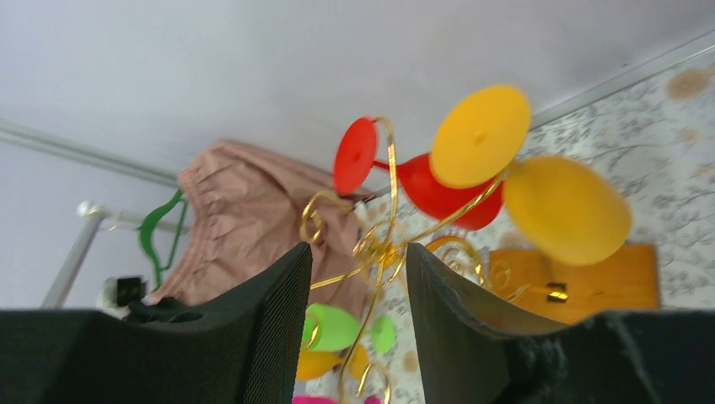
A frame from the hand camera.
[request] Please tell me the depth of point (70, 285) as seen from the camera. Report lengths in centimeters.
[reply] approximately 46.7 centimeters
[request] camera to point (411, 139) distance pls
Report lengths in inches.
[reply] approximately 27.5 inches
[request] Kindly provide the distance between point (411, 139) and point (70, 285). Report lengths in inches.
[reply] approximately 22.6 inches
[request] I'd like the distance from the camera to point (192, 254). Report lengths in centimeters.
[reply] approximately 73.3 centimeters
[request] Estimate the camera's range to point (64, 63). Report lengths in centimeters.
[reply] approximately 55.6 centimeters
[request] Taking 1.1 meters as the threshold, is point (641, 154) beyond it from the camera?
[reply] no
